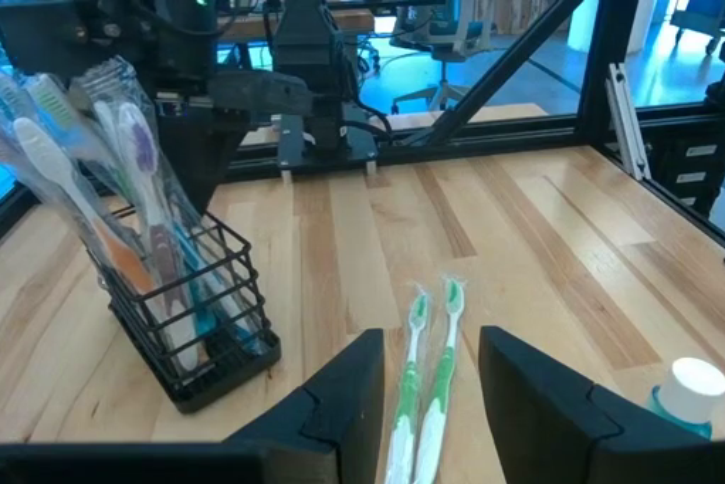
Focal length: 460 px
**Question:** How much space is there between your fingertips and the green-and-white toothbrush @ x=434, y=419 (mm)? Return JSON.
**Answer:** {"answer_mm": 192}

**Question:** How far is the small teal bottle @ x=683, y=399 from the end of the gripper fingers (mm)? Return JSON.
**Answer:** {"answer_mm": 158}

